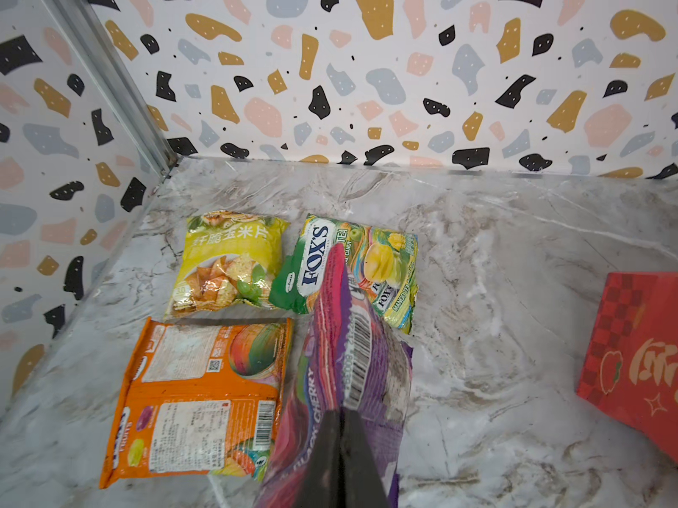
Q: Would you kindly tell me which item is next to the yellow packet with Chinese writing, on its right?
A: A green and yellow Fox's packet is next to it on the right.
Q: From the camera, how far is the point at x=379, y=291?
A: around 29.3 cm
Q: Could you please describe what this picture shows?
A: Several colourful snack or sweet packets lie on a marbled surface in front of speckled panels, with a red box at the right edge and a dark gripper reaching in from the bottom.
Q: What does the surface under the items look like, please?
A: It is a pale grey and white marbled surface with brownish veins.
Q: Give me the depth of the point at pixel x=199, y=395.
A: around 24.2 cm
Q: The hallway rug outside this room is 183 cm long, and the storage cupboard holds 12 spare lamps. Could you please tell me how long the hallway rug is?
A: The hallway rug is 183 cm long.
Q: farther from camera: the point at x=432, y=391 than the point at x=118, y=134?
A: nope
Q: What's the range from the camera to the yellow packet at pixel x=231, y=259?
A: around 30.8 cm
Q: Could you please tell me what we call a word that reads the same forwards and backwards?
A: A palindrome.
